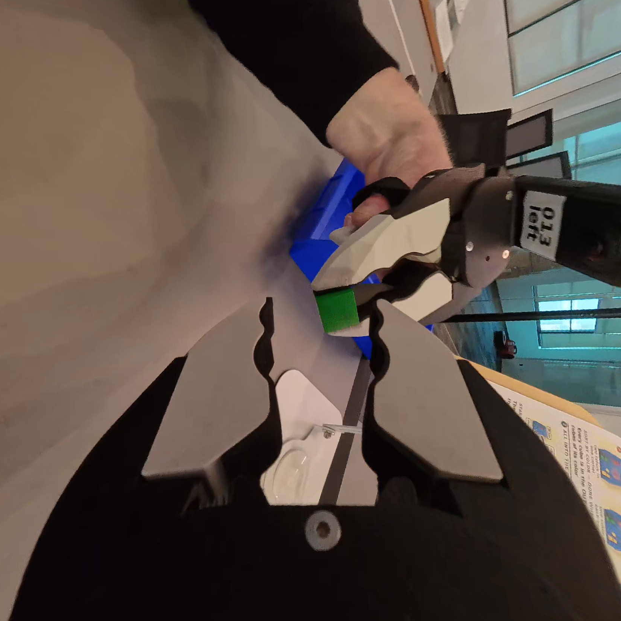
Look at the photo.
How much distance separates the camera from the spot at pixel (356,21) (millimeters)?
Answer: about 244 mm
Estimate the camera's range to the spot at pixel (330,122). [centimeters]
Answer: about 26.1 cm
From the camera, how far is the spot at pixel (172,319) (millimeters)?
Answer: about 278 mm
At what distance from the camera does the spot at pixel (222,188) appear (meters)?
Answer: about 0.329 m
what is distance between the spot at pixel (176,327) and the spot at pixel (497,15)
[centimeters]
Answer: about 536.6 cm
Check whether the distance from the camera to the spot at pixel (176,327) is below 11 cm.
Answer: nope
